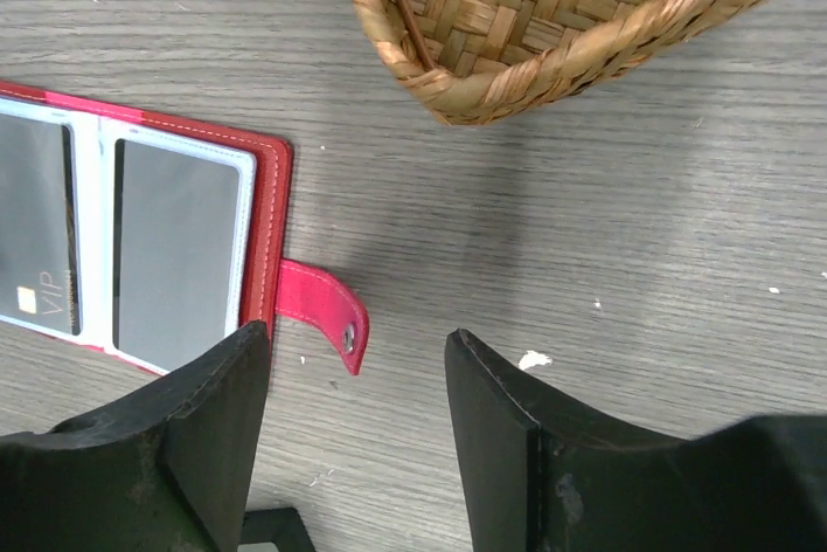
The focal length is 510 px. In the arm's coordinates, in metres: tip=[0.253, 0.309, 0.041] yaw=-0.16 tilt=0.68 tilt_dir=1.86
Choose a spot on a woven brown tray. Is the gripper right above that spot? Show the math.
Woven brown tray: at (575, 43)
Going straight down, the gripper lands at: (376, 318)
Error right in the image ≈ 0.051 m
Error up in the image ≈ 0.072 m
Image right, in the arm's axes = (cos(yaw), sin(yaw)) = (cos(-0.16), sin(-0.16)) = (0.987, -0.159)
Image up, in the arm's axes = (-sin(yaw), cos(yaw)) = (0.159, 0.987)
Move = error right × image right + error up × image up = 0.051 × (0.987, -0.159) + 0.072 × (0.159, 0.987) = (0.062, 0.063) m
Target = tip + move = (0.253, 0.309) + (0.062, 0.063) = (0.315, 0.372) m
Length of the move = √(0.062² + 0.063²) = 0.088 m
Lined up (within 0.02 m)? 0.088 ≥ 0.02, so no
